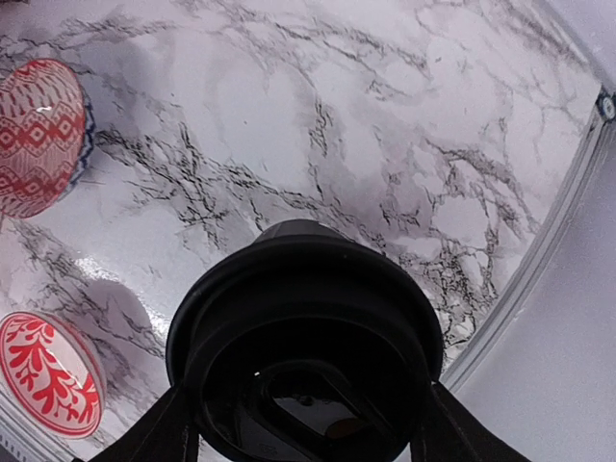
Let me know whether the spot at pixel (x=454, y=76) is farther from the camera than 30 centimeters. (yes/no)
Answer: No
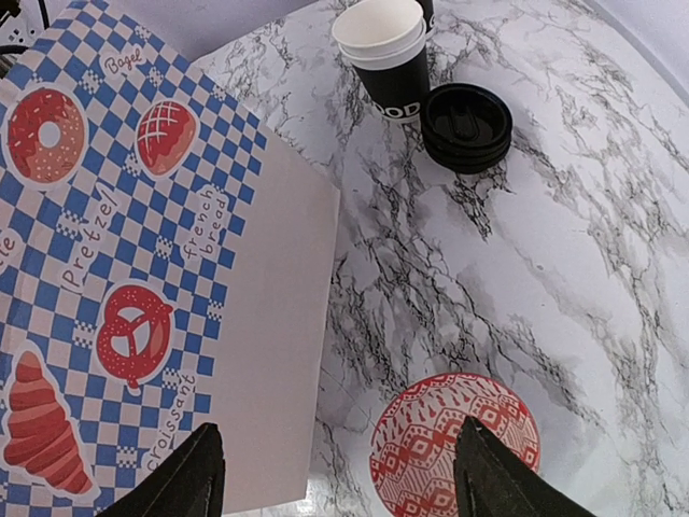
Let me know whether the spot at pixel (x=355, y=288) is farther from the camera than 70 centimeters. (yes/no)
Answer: No
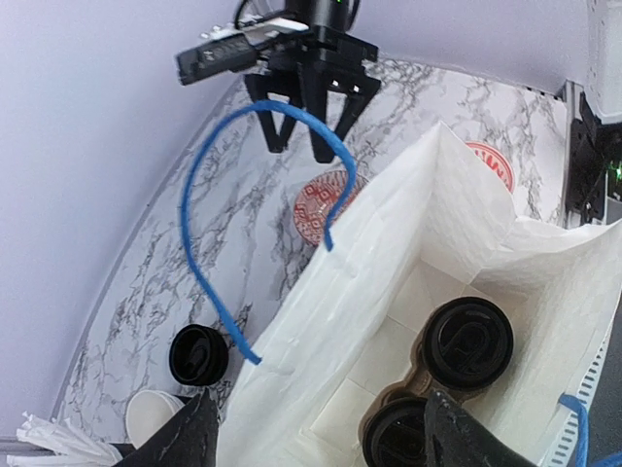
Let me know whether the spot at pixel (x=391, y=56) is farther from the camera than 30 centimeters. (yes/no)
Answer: Yes
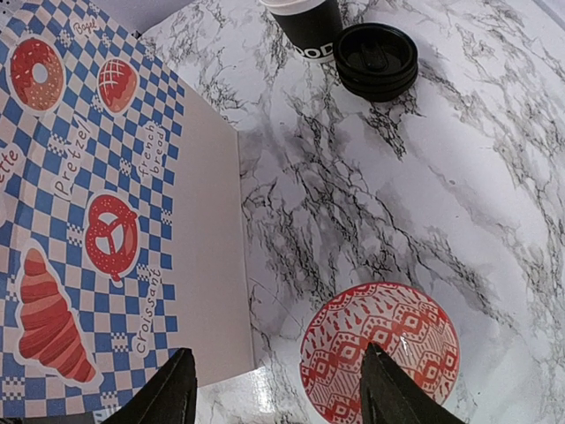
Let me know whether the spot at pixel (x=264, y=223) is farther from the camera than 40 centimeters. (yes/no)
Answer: No
